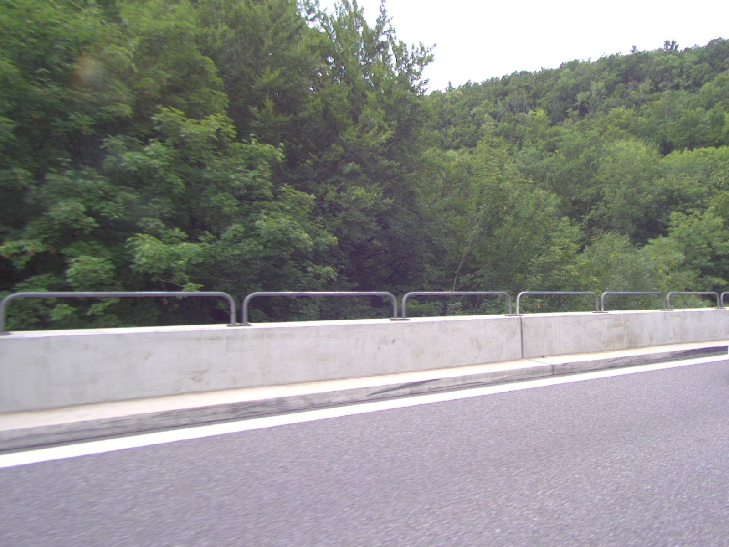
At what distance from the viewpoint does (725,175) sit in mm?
53097

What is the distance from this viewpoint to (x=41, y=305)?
6.95 meters

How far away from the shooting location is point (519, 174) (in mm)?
12873

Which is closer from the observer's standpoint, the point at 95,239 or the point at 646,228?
the point at 95,239

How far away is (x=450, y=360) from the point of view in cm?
694

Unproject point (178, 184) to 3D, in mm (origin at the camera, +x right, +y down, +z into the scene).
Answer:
(-3193, -1475, 7910)

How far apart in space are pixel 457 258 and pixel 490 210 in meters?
2.27

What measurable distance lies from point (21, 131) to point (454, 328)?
301 inches

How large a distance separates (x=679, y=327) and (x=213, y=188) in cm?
1054

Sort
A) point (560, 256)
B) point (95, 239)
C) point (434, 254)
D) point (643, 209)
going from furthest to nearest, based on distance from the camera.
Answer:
point (643, 209), point (434, 254), point (560, 256), point (95, 239)

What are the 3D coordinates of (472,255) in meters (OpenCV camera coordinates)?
(3.74, -0.61, 15.29)

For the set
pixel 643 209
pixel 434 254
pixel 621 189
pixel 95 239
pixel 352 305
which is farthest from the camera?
pixel 643 209

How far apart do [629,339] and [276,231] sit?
7.50 m

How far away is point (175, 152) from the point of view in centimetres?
832

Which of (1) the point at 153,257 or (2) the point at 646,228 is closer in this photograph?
(1) the point at 153,257

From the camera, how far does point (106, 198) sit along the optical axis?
764 cm

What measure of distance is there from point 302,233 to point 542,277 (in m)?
7.33

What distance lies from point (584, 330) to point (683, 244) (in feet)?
143

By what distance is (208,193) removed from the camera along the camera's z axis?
27.8ft

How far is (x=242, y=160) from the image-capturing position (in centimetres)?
903

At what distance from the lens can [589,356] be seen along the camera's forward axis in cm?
752

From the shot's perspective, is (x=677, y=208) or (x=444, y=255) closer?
(x=444, y=255)

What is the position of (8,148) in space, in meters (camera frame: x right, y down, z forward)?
(-5.44, -1.83, 7.17)
